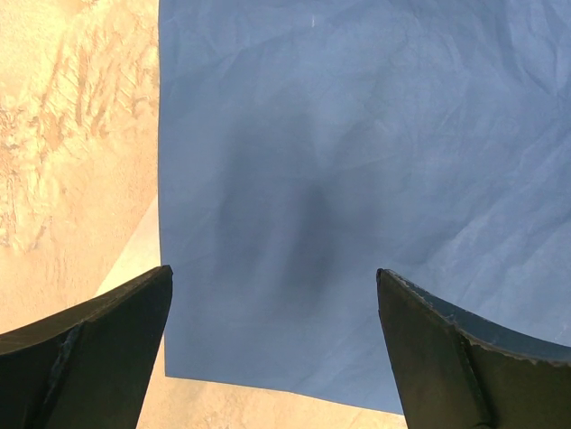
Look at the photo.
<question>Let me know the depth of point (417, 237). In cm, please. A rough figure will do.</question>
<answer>20 centimeters</answer>
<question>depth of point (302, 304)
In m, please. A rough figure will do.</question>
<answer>0.21 meters</answer>
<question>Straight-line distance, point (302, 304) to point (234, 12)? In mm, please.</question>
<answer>165 millimeters</answer>
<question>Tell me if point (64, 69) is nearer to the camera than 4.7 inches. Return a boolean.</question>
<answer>False</answer>
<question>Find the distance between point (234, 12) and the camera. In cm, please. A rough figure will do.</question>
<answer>18 centimeters</answer>
